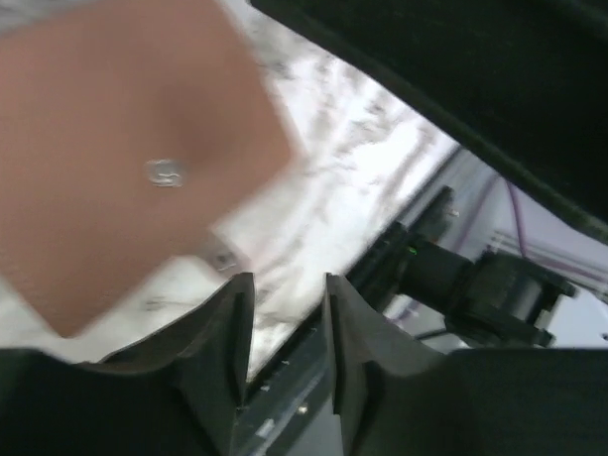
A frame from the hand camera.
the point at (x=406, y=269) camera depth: 39.6 cm.
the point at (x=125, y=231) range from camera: 12.1 cm.
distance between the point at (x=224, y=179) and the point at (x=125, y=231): 3.7 cm.
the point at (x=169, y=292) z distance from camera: 20.2 cm.
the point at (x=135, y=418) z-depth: 5.3 cm.
